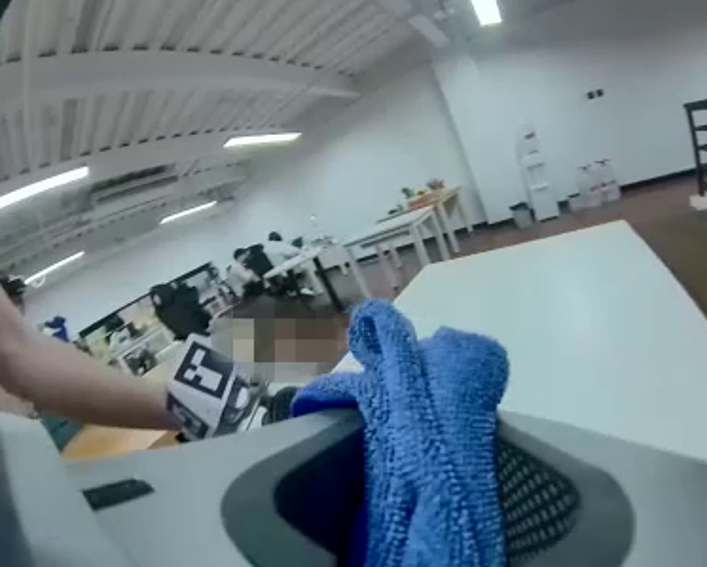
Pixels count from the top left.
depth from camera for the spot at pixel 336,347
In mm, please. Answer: 2515 mm
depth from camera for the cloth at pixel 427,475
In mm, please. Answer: 70 mm
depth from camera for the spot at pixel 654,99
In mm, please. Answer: 1741 mm
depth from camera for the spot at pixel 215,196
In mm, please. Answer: 5754 mm
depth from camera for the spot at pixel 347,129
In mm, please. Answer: 4316 mm
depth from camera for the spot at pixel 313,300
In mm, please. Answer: 4323 mm
